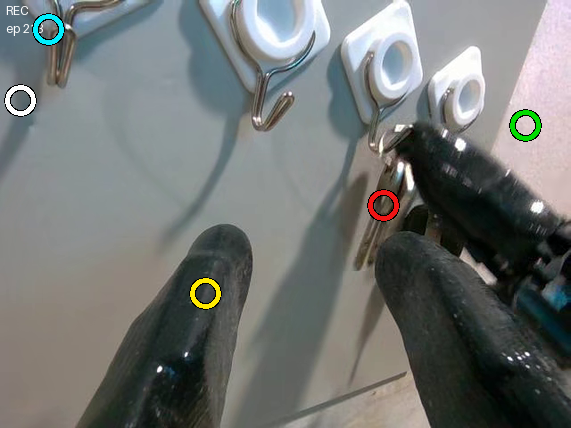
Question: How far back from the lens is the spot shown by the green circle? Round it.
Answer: 27 cm.

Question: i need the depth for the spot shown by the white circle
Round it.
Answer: 10 cm.

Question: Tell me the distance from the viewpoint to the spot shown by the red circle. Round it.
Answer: 17 cm.

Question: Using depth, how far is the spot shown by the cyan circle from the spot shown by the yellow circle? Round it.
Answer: 9 cm.

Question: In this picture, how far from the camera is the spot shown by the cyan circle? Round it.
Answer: 10 cm.

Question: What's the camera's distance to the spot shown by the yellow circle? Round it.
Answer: 7 cm.

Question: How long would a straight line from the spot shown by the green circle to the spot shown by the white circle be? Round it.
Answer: 30 cm.

